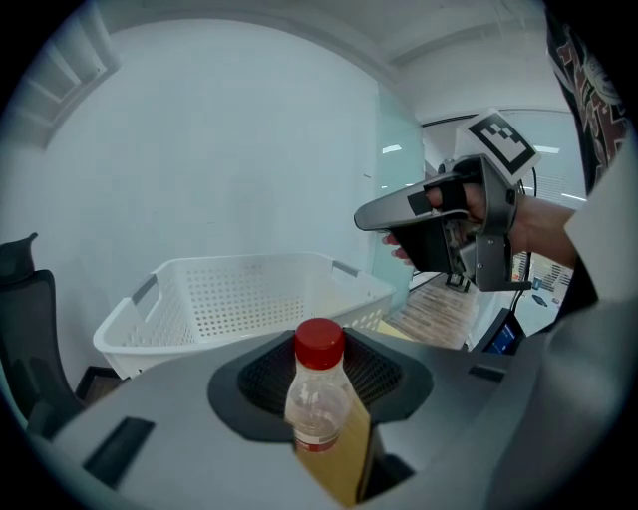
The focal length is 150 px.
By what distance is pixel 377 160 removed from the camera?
3.634 feet

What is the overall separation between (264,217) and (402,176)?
1.35 m

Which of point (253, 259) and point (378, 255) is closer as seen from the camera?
point (253, 259)

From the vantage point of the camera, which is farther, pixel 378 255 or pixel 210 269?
pixel 378 255

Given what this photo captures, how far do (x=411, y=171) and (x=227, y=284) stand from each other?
183.4cm

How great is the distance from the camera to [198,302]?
0.28m

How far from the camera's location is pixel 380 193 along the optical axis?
1.19m

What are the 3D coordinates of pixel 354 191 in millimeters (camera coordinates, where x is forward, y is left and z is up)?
(1062, -266, 478)

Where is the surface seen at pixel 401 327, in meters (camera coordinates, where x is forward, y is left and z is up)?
(1.518, -0.951, -0.831)

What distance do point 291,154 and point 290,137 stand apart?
10.6 cm

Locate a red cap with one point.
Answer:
[320, 343]

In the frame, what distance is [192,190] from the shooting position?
0.56 metres

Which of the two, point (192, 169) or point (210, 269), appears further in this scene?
point (192, 169)

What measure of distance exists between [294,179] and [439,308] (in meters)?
2.51

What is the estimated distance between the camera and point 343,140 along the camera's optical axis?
0.91 metres

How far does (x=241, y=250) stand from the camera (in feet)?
2.44

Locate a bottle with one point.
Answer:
(317, 404)

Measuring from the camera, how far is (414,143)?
1285 mm

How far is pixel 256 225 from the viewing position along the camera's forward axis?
76.1cm
